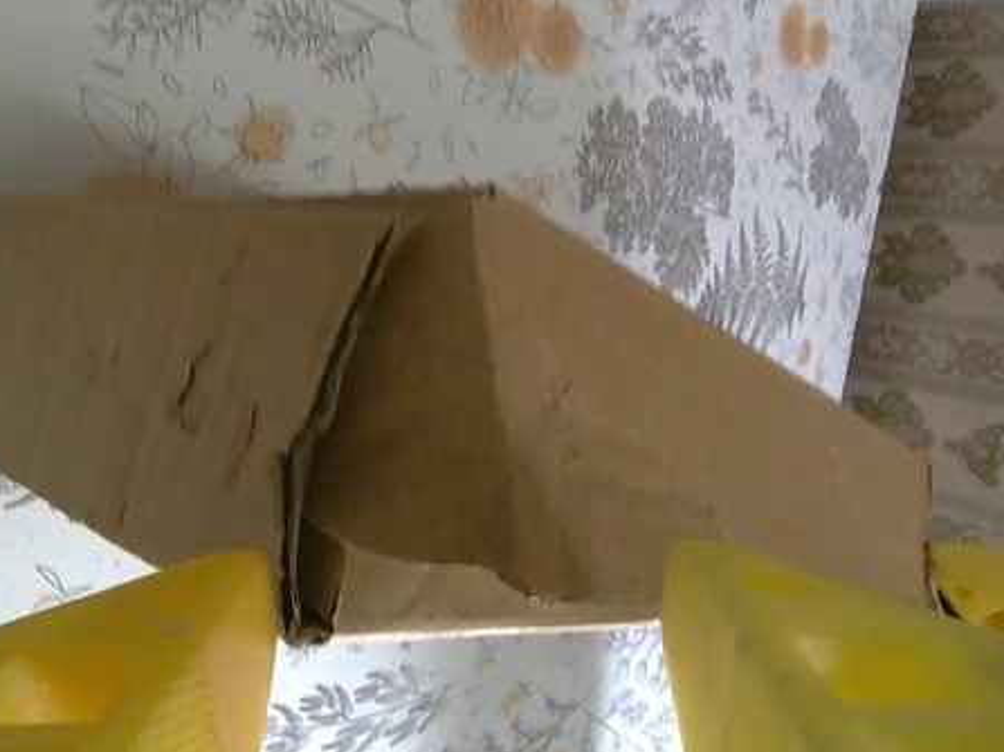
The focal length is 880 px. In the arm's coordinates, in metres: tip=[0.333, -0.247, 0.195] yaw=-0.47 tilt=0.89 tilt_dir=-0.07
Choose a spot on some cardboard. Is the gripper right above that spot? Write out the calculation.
Cardboard: pixel (414, 396)
Going straight down, the gripper lands at: (391, 554)
Offset right in the picture ≈ 0.008 m
Offset up in the picture ≈ 0.017 m
Picture right, in the arm's axes = (cos(yaw), sin(yaw)) = (cos(-0.47), sin(-0.47)) = (0.892, -0.453)
Picture up, in the arm's axes = (-sin(yaw), cos(yaw)) = (0.453, 0.892)
Move = offset right × picture right + offset up × picture up = 0.008 × (0.892, -0.453) + 0.017 × (0.453, 0.892) = (0.015, 0.012) m
Target = tip + move = (0.333, -0.247) + (0.015, 0.012) = (0.348, -0.235) m
Length of the move = √(0.015² + 0.012²) = 0.019 m
Lined up (within 0.02 m)? 0.019 < 0.02, so yes
